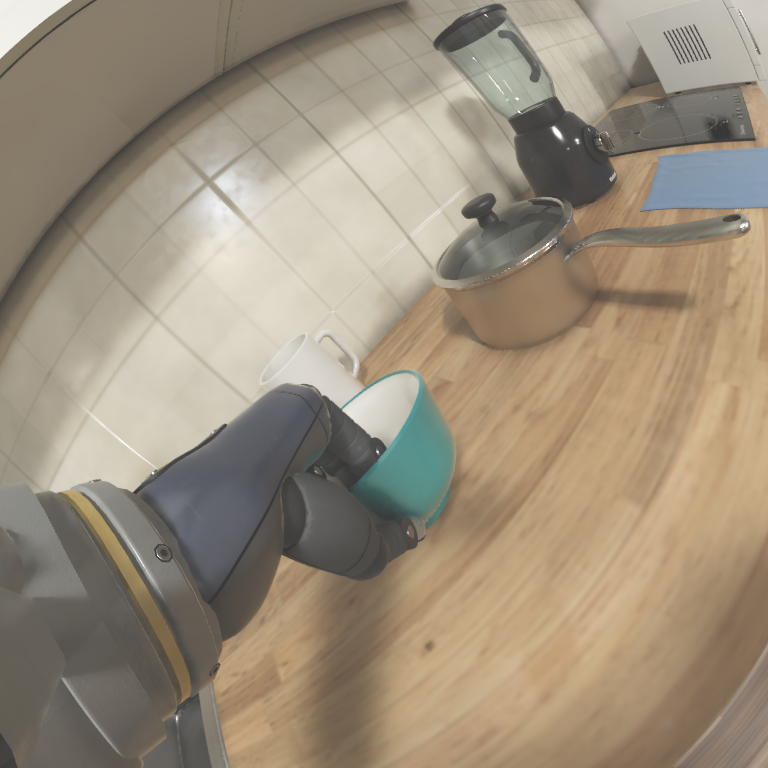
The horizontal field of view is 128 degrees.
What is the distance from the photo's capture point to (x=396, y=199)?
556mm

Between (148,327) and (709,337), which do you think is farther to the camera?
(148,327)

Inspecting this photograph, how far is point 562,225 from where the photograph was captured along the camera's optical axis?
26.0 cm

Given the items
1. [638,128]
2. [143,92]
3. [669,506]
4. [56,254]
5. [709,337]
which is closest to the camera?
[669,506]

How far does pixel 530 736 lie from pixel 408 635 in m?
0.121

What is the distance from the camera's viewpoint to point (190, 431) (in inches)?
19.38

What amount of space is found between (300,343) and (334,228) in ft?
0.694

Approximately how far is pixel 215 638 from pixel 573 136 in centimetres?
64.1

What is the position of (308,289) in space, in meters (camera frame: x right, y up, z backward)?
(-0.122, 0.152, -0.530)

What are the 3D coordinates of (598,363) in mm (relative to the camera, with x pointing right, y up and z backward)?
(190, 18, -262)

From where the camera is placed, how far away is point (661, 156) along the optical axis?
15.00 inches

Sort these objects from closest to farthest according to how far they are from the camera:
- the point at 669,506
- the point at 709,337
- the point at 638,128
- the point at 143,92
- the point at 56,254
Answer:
the point at 669,506 < the point at 709,337 < the point at 143,92 < the point at 56,254 < the point at 638,128

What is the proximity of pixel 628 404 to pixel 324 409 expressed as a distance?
0.227 meters

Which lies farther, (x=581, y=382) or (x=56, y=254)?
(x=56, y=254)

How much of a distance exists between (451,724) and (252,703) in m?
0.224

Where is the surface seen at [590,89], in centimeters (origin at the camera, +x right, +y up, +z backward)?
(72.7, 103.6, -72.7)

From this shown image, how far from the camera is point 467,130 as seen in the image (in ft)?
1.903

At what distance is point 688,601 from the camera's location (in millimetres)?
106

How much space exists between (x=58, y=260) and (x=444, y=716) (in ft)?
2.303

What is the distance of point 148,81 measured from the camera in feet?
0.807

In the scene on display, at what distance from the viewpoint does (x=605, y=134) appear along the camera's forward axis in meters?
0.354

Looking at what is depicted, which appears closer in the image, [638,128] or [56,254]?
[56,254]

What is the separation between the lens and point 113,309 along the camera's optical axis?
1.305 ft
